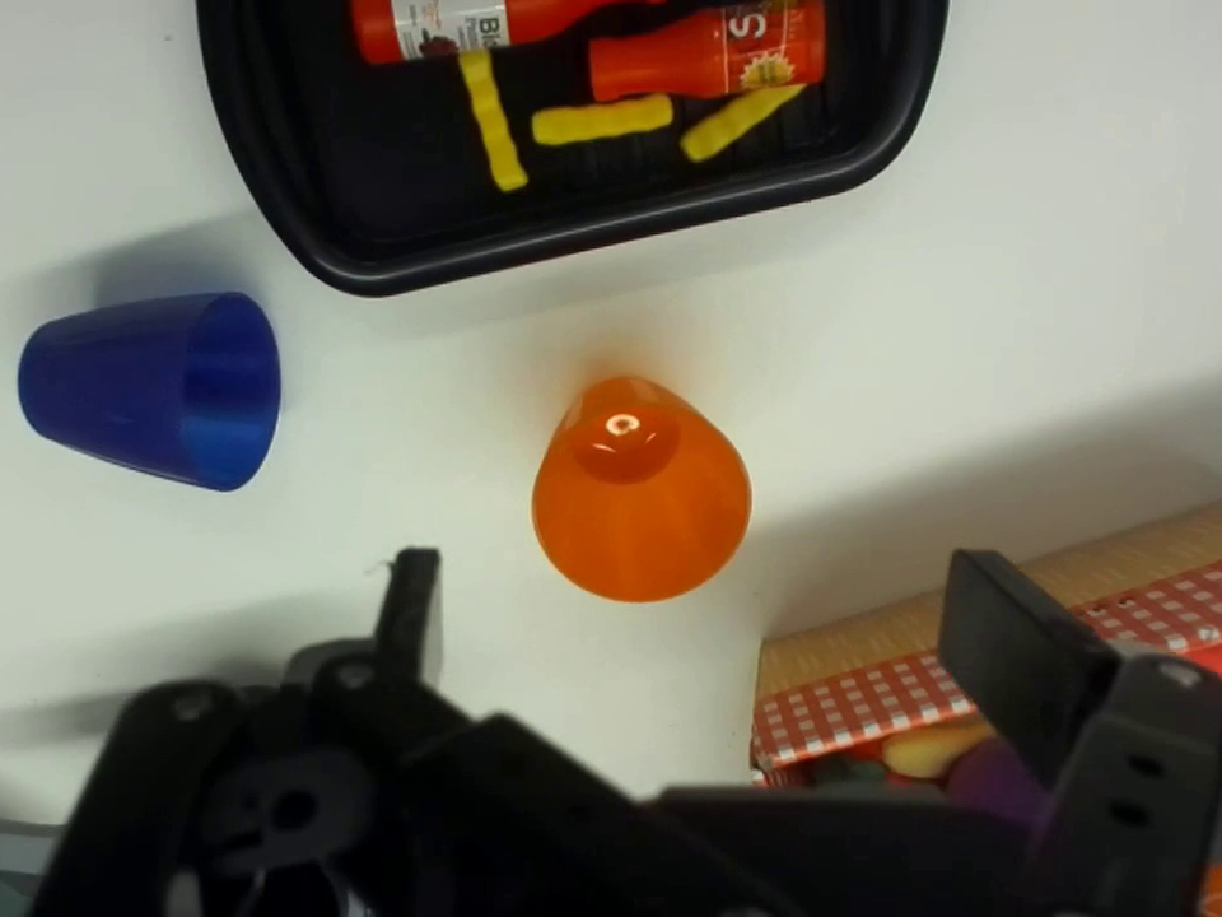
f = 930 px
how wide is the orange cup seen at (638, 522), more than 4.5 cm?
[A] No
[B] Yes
[B]
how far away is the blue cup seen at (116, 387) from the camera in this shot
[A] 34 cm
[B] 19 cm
[A]
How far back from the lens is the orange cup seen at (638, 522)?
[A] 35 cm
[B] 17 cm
[A]
